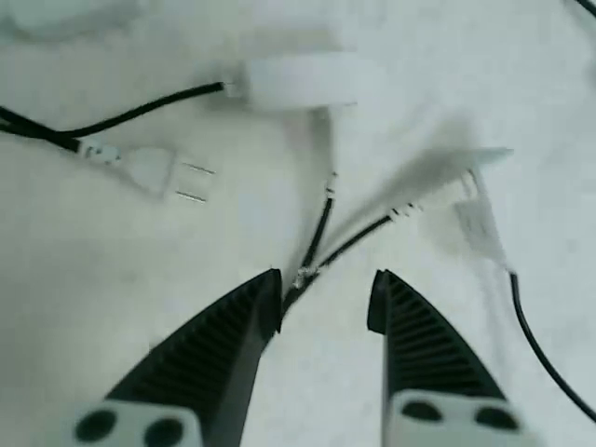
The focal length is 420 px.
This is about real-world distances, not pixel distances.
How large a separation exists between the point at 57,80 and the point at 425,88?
161mm

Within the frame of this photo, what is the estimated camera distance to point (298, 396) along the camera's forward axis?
20.6cm

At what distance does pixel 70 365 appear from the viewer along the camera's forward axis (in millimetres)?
186

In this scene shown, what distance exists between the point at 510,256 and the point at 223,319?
172mm

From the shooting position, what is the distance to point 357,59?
194 mm

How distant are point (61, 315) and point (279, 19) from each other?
16.0 centimetres

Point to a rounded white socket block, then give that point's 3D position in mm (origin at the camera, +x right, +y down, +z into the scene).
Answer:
[298, 83], at (2, -60, 190)

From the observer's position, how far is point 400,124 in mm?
201

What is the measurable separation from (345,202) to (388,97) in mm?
53

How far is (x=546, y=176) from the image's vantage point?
217mm

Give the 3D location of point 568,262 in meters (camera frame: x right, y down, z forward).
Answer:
(0.146, 0.024, 0.224)

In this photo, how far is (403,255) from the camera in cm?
20.8

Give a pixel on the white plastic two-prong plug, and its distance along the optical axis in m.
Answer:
(149, 170), 0.183 m

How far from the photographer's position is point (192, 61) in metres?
0.182

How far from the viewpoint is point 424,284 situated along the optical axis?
0.694 ft

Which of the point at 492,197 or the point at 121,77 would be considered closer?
the point at 121,77

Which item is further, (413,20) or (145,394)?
(413,20)

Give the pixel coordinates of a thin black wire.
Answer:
[321, 229]

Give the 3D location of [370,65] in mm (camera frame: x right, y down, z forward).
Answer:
(36, -70, 196)
